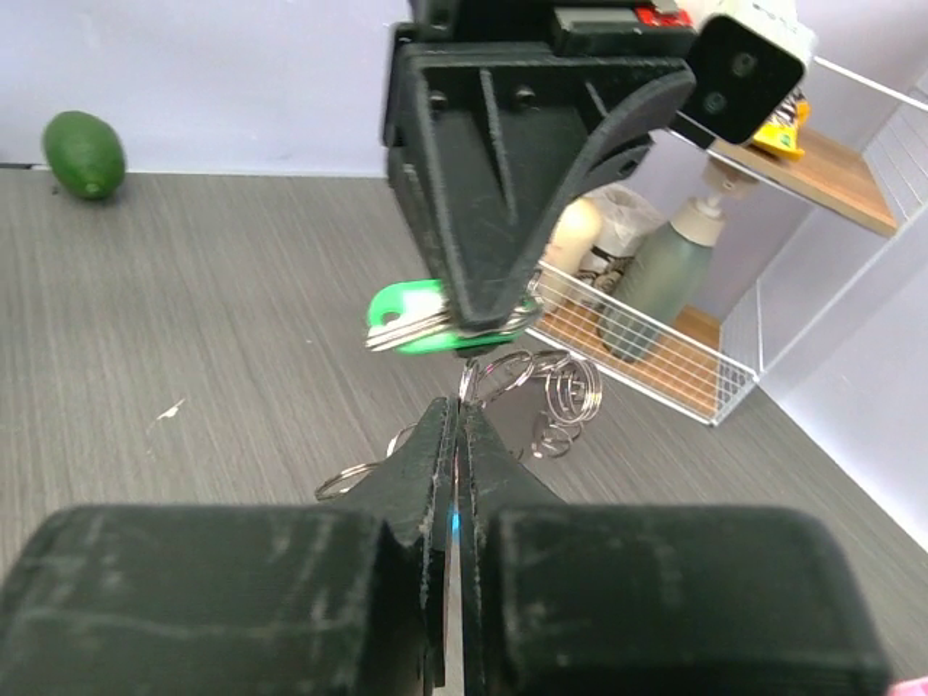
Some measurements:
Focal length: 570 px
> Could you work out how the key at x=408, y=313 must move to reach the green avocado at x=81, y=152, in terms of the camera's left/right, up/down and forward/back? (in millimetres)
left 321, up 161, forward 335
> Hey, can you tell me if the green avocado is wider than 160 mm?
No.
